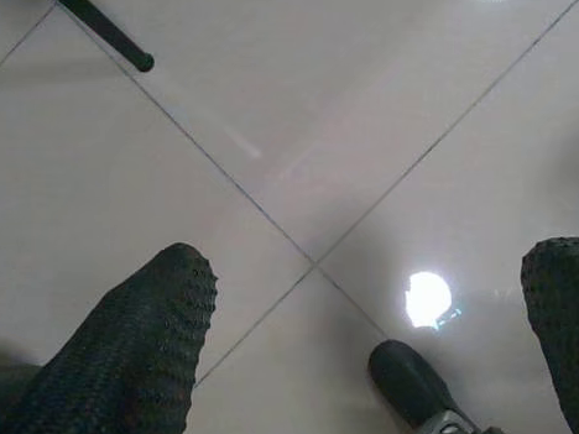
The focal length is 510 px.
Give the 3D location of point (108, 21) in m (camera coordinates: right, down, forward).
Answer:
(-0.216, -0.232, 0.617)

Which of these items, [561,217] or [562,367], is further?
[561,217]

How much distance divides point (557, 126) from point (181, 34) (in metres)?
0.51

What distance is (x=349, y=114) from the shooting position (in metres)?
0.65

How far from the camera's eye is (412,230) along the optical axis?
2.031 feet

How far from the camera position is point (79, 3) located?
1.852 ft

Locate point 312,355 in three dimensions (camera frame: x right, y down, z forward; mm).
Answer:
(29, 178, 631)

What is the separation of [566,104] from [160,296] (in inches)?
25.34

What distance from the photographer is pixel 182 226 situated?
0.68 metres

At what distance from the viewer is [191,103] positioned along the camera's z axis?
0.69 m

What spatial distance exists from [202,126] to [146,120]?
7.9 cm

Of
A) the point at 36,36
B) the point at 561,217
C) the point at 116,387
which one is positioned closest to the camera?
the point at 116,387

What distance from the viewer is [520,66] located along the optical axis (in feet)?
1.99

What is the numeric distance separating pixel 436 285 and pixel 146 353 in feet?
1.90

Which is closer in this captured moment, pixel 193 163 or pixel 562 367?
pixel 562 367

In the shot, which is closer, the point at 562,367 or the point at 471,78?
the point at 562,367

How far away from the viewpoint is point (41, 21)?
748mm

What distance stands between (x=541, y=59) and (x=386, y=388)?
0.45m

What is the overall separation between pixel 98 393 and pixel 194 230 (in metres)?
0.62

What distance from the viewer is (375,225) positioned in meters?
0.63

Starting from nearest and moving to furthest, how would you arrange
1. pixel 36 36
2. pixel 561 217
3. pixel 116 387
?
pixel 116 387 → pixel 561 217 → pixel 36 36

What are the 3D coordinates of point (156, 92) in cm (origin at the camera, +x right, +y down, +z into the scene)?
(-18.1, -16.9, 69.9)

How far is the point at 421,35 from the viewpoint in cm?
63.5
